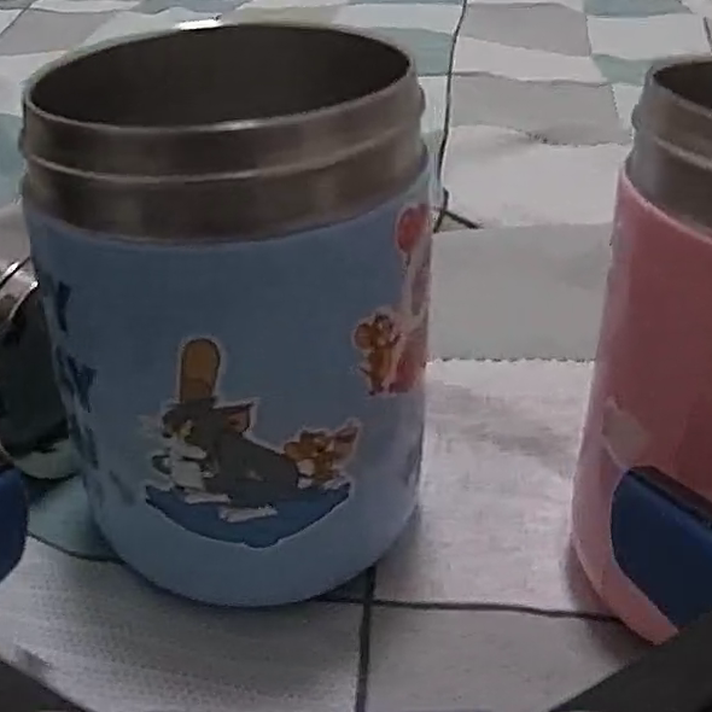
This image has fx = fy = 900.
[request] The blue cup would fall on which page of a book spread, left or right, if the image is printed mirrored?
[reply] right
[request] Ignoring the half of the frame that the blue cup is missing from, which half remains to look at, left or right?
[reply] left
